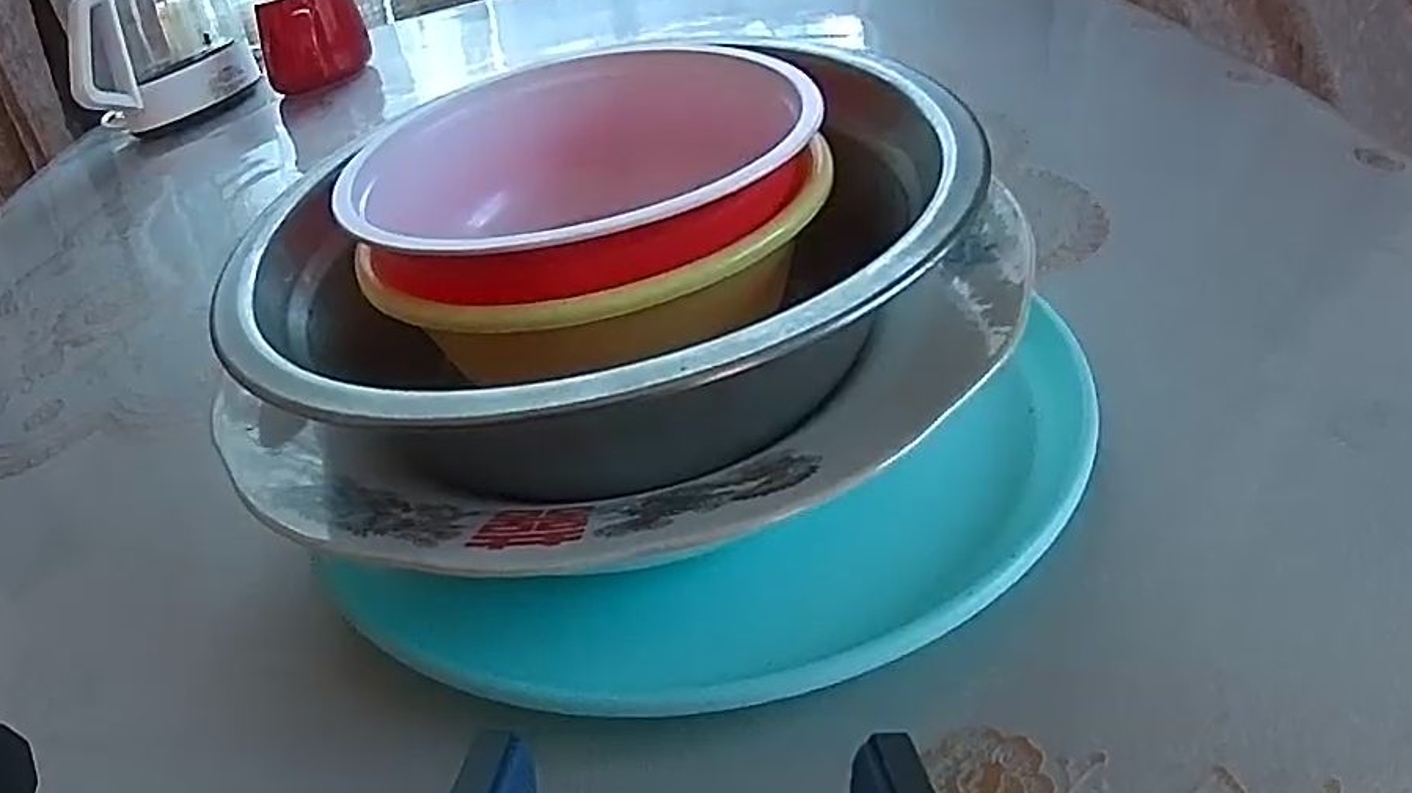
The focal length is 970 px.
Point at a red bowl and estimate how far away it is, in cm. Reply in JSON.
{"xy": [673, 242], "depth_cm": 17.8}
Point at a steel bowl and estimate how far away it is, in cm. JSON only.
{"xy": [567, 427], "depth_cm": 15.4}
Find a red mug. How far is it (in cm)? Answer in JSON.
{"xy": [314, 36], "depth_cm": 64.9}
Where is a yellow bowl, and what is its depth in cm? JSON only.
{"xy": [567, 335], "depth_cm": 18.4}
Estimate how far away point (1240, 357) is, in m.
0.242
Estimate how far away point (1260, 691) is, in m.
0.161
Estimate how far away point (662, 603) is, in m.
0.199
